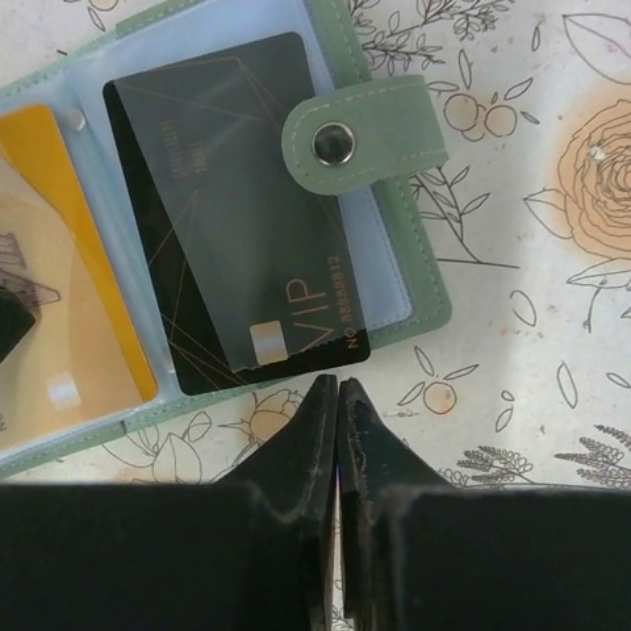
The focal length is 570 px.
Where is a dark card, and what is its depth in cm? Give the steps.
Position in the image: (245, 246)
Endpoints: (200, 57), (280, 376)
Size in the image = √((280 - 200)² + (376 - 57)²) = 329 px
Real size ≈ 8.5 cm
Depth = focal length · real size / size in the image = 570 · 8.5 / 329 = 14.7 cm
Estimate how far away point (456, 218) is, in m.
0.153
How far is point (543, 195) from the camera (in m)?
0.150
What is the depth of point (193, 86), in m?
0.144
